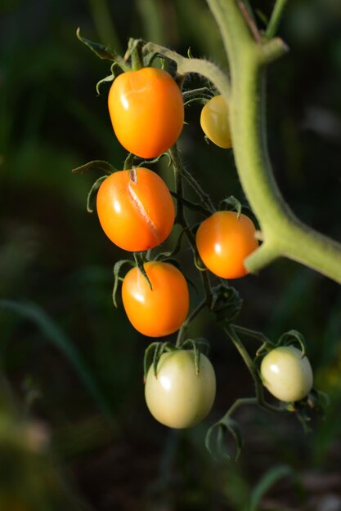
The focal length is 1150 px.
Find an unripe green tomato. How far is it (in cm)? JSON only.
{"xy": [180, 389], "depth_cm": 48.1}
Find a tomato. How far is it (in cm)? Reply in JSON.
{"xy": [146, 111], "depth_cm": 42.2}
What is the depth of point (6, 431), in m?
0.44
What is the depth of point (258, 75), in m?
0.40
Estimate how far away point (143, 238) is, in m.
0.45
